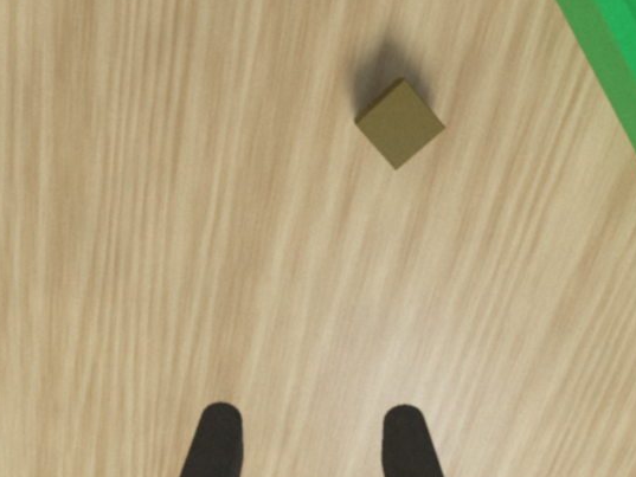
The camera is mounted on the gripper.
Prompt: What distance is the block at pixel (x=398, y=123) from the camera at?
Response: ~18.2 centimetres

Prompt: What's the camera's distance to the spot at (x=319, y=60)?
Response: ~19.8 centimetres

Prompt: Which is the more faraway one, the spot at (x=376, y=373) or the spot at (x=255, y=90)?
Response: The spot at (x=376, y=373)

